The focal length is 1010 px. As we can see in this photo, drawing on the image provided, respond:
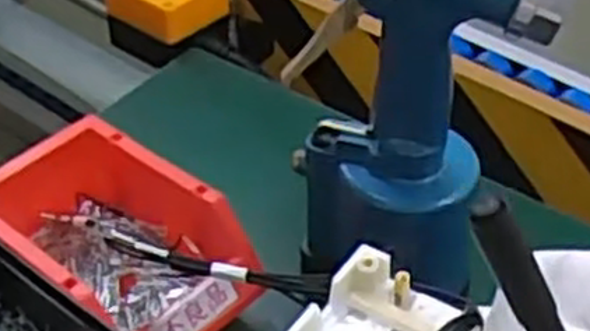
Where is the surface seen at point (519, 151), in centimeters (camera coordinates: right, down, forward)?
(17.4, -1.1, 77.9)

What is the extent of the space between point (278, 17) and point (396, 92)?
1.300ft

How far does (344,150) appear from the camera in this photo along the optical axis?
554 millimetres

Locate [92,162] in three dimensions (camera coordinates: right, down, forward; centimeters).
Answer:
(-13.0, -0.2, 65.6)

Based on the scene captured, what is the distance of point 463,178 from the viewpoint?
21.57 inches

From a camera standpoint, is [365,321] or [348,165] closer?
[365,321]

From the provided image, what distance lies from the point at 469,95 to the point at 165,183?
0.893ft

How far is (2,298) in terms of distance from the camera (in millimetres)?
596

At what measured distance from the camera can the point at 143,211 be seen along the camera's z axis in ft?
2.123

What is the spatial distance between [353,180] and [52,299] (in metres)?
0.177

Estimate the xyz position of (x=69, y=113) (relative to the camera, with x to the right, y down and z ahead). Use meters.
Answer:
(-0.326, -0.074, 1.473)

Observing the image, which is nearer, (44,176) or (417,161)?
(417,161)

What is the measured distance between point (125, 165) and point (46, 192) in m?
0.055

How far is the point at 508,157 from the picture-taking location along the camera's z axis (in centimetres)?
79.8

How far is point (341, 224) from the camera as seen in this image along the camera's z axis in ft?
1.939

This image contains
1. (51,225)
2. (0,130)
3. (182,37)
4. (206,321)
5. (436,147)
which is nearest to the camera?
(436,147)

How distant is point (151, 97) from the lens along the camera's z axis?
863mm

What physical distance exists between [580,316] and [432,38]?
0.702 feet

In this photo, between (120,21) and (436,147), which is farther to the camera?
(120,21)

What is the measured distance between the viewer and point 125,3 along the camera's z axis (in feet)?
2.900

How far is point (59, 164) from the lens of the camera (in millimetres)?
649

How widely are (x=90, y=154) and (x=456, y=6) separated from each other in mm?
286

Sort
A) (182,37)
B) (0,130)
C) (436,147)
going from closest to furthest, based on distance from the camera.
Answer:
1. (436,147)
2. (182,37)
3. (0,130)
